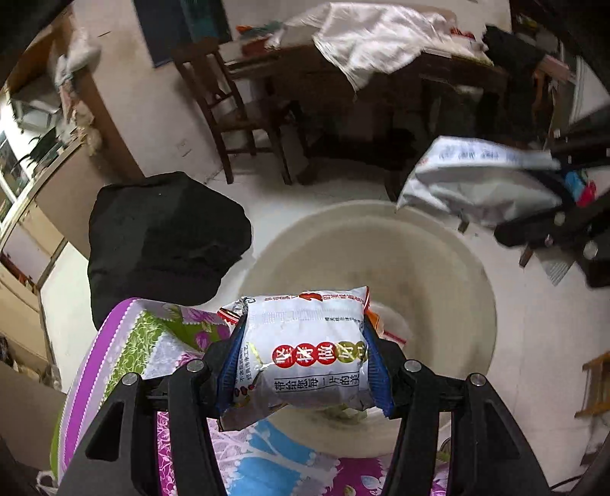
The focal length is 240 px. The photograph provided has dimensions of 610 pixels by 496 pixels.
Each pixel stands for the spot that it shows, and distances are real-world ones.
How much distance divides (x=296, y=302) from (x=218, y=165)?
5.438 ft

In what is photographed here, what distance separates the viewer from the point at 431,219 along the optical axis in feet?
0.711

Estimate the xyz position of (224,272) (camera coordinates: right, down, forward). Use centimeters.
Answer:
(-34.3, 5.5, 96.8)

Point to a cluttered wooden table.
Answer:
(419, 69)

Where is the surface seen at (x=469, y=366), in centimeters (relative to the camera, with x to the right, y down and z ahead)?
(15.8, 10.2, 16.5)

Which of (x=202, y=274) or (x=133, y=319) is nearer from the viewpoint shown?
(x=133, y=319)

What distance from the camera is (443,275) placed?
0.232 m

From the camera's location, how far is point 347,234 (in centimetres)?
26.7

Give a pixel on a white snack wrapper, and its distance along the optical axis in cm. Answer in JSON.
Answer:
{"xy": [305, 351], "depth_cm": 8.8}

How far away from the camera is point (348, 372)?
0.280 feet

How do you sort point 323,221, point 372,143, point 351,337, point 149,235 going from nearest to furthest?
point 351,337 → point 323,221 → point 149,235 → point 372,143

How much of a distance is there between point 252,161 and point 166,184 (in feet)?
2.211

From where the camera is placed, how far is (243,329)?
3.93 inches

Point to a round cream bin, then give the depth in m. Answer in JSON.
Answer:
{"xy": [431, 267], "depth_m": 0.246}

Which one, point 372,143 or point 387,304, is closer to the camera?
point 387,304

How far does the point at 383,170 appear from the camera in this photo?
934 mm

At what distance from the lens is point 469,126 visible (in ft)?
2.885

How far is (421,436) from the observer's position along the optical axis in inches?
1.67

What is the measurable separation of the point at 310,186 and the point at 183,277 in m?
0.775

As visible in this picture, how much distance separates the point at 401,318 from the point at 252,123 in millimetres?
1036
